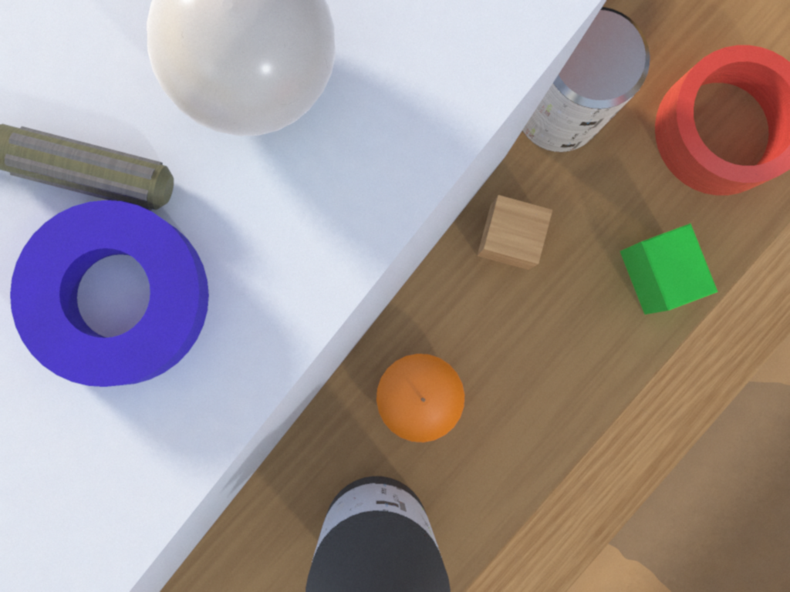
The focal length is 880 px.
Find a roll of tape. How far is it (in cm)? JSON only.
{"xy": [61, 277], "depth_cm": 31.1}
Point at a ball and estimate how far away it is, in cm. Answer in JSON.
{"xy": [241, 59], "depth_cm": 27.7}
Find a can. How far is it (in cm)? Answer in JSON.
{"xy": [592, 83], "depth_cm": 54.6}
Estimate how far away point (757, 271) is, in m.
1.548
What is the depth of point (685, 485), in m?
1.421
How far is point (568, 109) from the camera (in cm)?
56.5
